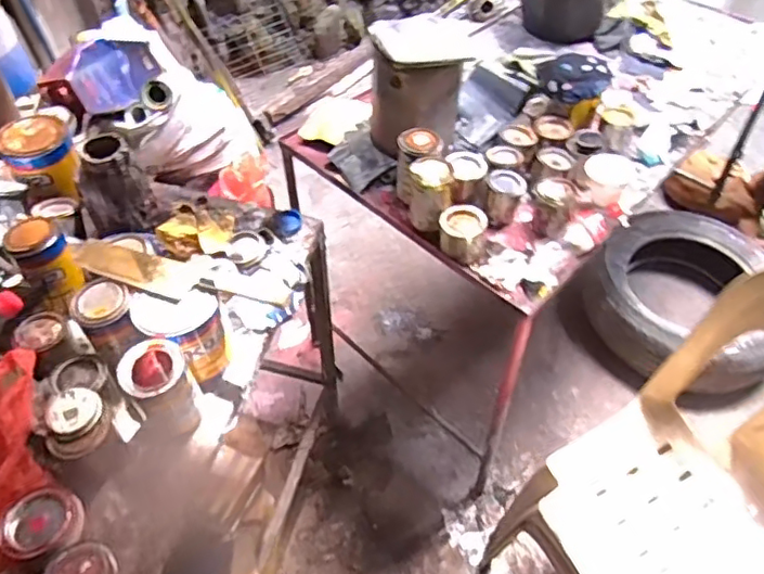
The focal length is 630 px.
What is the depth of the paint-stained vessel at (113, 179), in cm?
95.8
